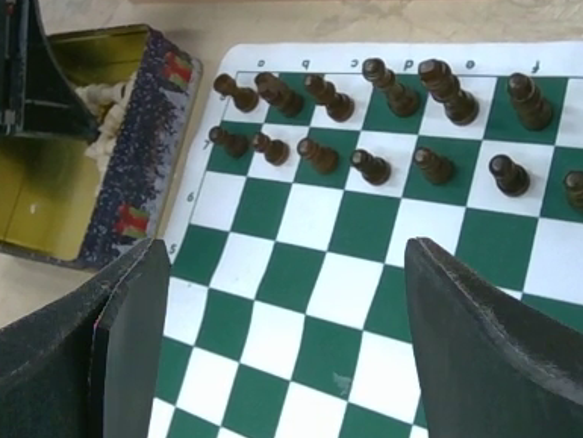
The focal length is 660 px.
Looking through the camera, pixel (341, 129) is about 0.392 meters away.
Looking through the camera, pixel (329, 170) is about 0.387 meters away.
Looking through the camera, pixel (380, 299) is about 0.347 meters away.
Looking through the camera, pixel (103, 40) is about 0.482 meters away.
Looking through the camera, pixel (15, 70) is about 0.426 meters away.
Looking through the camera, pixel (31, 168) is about 0.552 meters away.
